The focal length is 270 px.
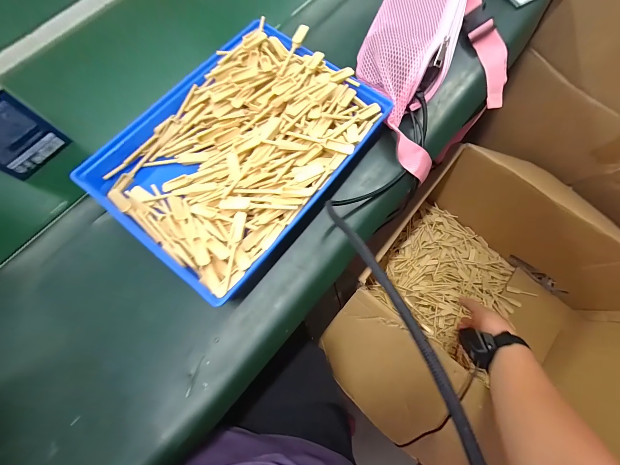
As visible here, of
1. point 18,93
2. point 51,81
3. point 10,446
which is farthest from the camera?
point 51,81

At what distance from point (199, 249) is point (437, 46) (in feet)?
1.235

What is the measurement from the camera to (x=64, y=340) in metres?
0.307

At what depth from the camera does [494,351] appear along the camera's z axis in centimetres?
42.5

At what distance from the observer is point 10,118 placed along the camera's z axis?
31.0 centimetres

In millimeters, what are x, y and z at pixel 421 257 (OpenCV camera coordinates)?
(309, 69, 741)

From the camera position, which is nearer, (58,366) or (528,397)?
(58,366)

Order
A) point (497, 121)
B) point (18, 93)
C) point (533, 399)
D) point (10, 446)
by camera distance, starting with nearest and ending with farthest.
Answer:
1. point (10, 446)
2. point (533, 399)
3. point (18, 93)
4. point (497, 121)

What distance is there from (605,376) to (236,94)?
845 millimetres

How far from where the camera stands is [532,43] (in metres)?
0.557

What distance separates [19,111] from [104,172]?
123 millimetres

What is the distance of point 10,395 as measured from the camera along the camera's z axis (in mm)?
282

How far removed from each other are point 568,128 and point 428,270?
443mm

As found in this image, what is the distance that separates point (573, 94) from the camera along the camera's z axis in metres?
0.560

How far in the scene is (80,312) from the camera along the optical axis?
0.312m

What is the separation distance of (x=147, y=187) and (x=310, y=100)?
227mm

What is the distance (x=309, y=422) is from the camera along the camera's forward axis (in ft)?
1.285

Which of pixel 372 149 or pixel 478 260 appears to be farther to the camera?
pixel 478 260

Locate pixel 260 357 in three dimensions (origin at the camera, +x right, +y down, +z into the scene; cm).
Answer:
(-5.4, 13.8, 29.5)

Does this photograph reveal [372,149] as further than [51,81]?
No

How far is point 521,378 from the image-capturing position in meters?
0.357

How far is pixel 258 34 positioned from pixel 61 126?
0.387 metres

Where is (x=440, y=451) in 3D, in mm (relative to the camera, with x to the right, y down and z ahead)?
(227, 381, 466)
